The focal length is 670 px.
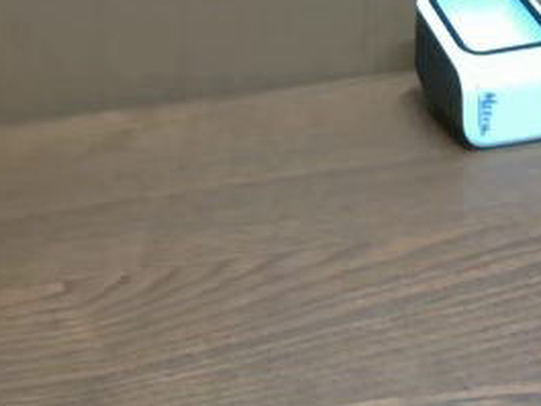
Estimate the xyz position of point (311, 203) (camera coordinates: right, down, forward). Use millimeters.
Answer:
(26, 0, 458)

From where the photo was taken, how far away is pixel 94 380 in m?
0.331

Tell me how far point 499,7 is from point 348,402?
0.348 m

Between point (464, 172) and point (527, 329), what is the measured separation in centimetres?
15.7

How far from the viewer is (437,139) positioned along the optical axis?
522 mm

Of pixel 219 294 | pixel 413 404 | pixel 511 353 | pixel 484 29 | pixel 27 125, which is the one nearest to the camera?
pixel 413 404

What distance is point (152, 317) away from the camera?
0.370 m

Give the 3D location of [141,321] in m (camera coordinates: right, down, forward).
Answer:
(-0.072, 0.066, 0.367)

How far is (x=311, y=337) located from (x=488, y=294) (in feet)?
0.329

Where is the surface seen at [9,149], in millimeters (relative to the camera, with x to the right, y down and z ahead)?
(-230, -46, 562)

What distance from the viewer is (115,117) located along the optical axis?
0.604 metres

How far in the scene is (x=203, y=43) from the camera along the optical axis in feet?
1.992

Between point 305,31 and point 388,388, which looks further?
point 305,31

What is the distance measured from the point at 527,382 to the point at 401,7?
39.5 cm

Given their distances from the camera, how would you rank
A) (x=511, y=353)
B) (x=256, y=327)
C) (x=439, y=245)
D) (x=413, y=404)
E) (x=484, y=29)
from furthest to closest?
(x=484, y=29), (x=439, y=245), (x=256, y=327), (x=511, y=353), (x=413, y=404)

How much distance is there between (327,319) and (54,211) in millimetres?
224

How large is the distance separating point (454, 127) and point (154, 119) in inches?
10.09

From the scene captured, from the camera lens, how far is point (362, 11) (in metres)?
0.611

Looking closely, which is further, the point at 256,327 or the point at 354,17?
the point at 354,17

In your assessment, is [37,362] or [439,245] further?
[439,245]

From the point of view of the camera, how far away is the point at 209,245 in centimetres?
42.4

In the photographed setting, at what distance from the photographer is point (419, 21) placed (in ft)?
1.722

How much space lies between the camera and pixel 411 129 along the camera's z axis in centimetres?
53.9
